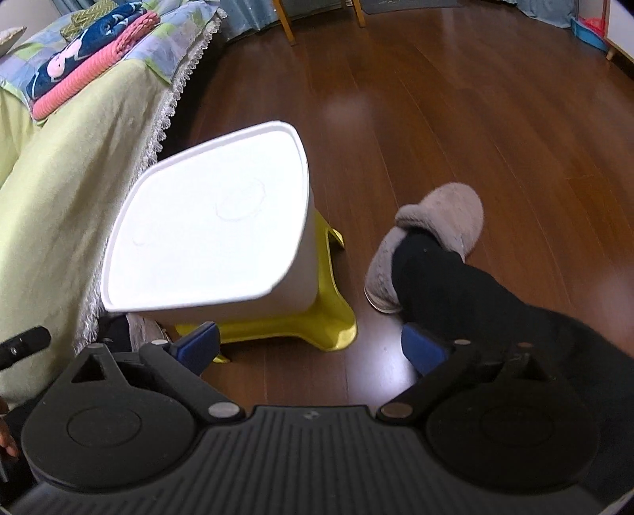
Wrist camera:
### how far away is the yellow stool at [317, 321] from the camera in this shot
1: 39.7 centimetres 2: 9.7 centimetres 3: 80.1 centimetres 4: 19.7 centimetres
1

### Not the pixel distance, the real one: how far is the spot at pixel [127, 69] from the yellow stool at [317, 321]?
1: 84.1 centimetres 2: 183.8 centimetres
1

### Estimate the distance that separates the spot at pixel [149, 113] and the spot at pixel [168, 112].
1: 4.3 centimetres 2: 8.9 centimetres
2

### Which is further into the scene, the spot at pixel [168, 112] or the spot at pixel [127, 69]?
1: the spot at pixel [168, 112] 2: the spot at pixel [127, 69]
1

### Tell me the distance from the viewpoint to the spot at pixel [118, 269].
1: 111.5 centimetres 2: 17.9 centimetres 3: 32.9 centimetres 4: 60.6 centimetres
3

